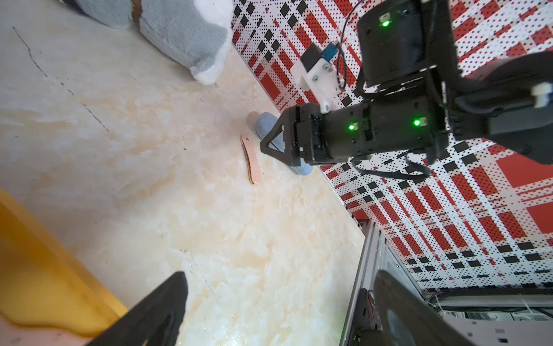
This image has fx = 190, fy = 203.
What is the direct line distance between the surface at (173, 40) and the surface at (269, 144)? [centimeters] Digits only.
20.2

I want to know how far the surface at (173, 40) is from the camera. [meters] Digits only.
0.287

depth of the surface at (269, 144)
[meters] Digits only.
0.295

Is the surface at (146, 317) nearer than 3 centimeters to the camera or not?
No

